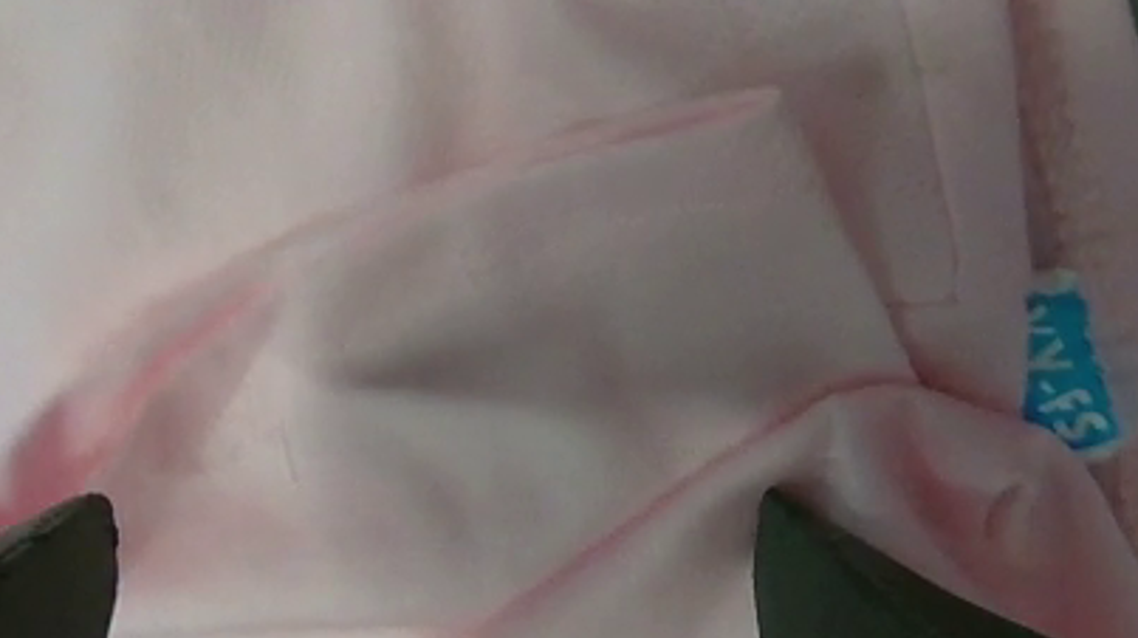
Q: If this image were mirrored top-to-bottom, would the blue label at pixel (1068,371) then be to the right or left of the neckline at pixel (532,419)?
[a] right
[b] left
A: a
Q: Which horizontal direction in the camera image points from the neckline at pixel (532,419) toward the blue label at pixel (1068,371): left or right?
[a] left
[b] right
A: b
